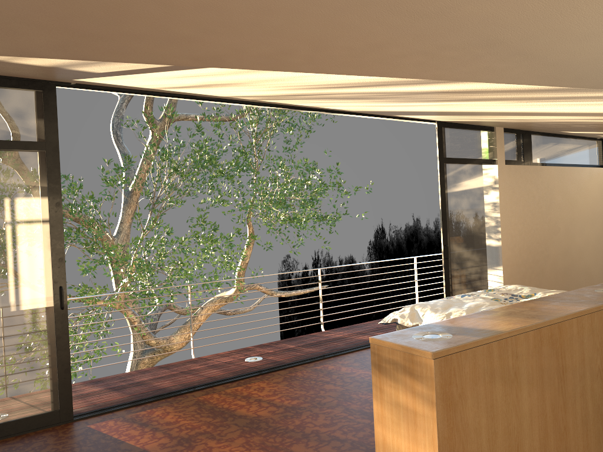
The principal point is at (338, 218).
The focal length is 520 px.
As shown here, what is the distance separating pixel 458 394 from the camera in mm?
1686

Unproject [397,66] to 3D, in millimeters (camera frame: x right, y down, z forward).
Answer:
(305, -771, 2648)

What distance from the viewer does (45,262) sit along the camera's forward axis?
12.3 ft

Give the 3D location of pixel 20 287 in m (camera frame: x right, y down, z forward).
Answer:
(-2.22, 0.48, 3.64)

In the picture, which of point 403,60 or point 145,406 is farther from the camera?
point 145,406

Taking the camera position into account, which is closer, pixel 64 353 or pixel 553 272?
pixel 64 353

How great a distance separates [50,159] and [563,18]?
345cm

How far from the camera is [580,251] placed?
26.2ft

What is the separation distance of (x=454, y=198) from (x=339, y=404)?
10.7ft

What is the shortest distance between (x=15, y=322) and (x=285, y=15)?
117 inches

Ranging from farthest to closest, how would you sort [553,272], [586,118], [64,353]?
[553,272] → [586,118] → [64,353]

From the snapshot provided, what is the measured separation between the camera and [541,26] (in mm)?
2123

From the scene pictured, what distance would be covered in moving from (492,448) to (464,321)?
0.47m

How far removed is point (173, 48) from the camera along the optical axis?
251 centimetres

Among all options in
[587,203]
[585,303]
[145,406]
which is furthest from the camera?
[587,203]

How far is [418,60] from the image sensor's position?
2.55 metres

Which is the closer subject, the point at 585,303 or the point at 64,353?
the point at 585,303

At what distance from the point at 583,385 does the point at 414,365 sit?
911mm

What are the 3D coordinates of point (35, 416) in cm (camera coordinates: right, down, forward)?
(-214, 140, 367)

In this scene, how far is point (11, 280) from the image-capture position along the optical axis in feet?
11.8

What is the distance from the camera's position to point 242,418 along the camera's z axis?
3719 millimetres

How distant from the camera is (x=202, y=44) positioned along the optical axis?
2446 millimetres

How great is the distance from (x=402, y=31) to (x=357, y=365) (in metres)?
3.45
